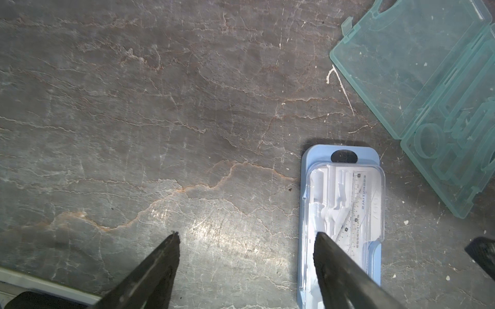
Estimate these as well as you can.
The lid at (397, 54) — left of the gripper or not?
No
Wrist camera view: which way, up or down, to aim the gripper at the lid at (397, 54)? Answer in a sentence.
To point right at the lid at (397, 54), the image-frame shift for the gripper is up.
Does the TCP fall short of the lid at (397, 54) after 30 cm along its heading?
No
